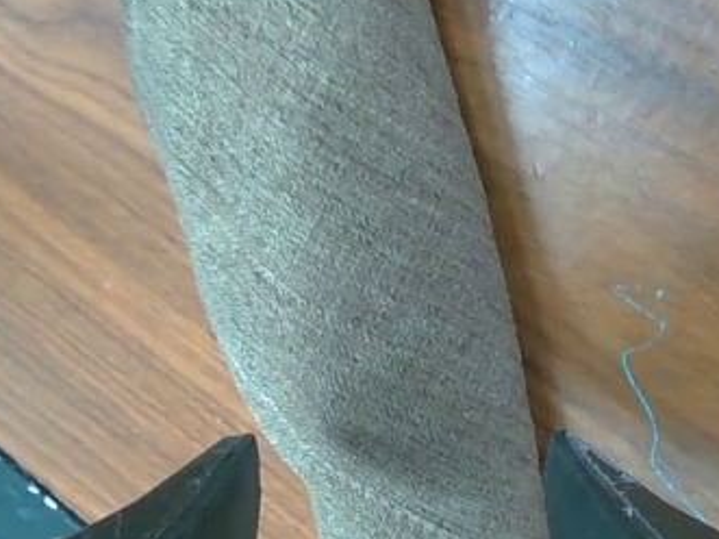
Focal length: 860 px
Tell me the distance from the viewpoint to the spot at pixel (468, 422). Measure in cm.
It's about 16.2 cm away.
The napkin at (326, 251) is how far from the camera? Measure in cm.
The camera is 15.6 cm from the napkin at (326, 251).
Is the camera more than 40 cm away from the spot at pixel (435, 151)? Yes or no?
no
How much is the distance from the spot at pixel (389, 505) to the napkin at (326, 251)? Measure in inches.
Around 2.0 in, point to point.
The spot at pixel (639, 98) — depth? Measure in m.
I'd say 0.149 m.
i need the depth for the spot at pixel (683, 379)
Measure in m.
Close to 0.160 m.
